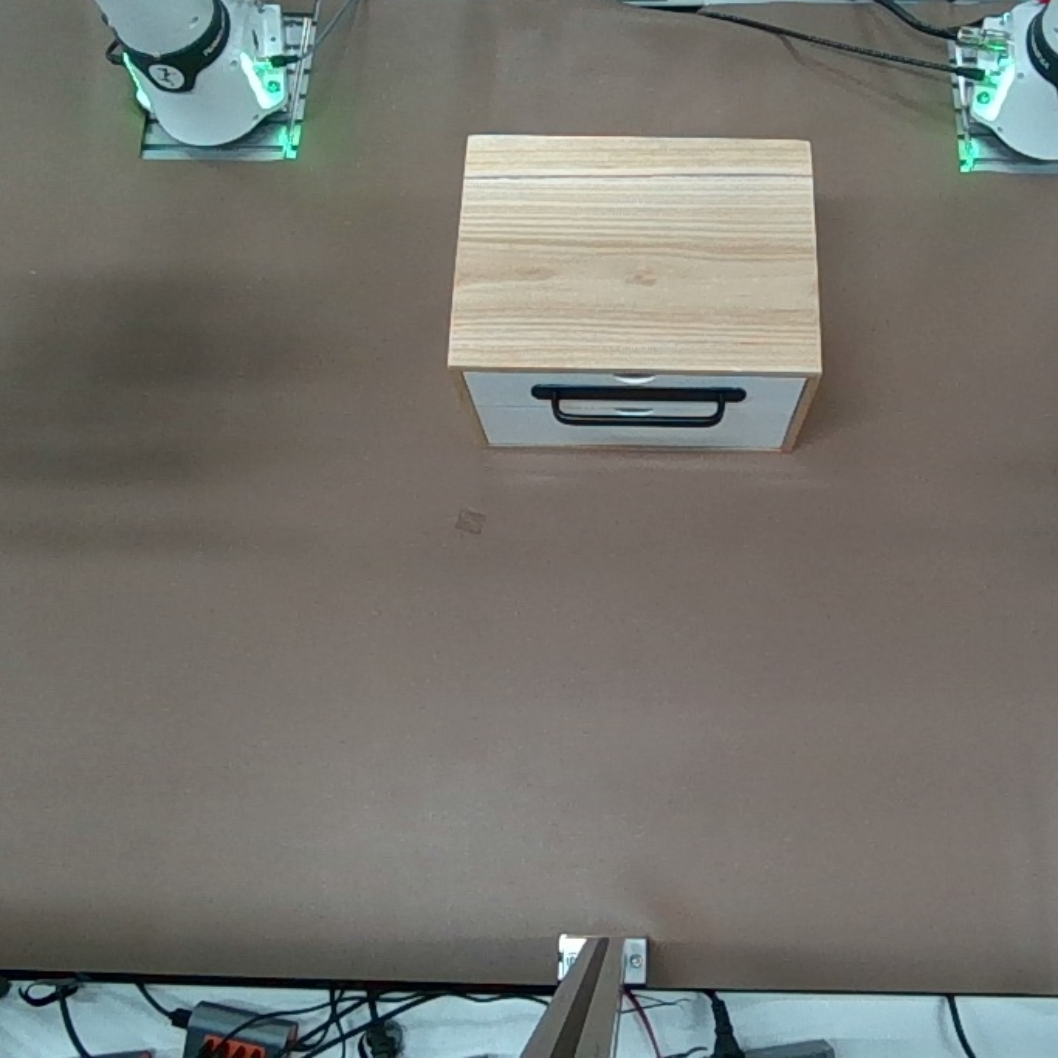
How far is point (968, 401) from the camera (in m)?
1.156
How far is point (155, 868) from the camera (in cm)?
99.3
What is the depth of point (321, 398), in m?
1.160
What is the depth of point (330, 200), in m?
1.245
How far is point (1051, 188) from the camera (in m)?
1.246
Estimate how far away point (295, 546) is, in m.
1.104
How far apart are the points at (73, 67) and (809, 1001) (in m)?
1.412
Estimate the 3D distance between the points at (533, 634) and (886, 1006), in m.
0.496
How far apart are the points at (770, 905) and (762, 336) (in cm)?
54.8
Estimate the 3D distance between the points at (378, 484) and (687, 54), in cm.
68.6
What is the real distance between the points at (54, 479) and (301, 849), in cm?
50.4
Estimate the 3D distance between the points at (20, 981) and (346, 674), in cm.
40.9
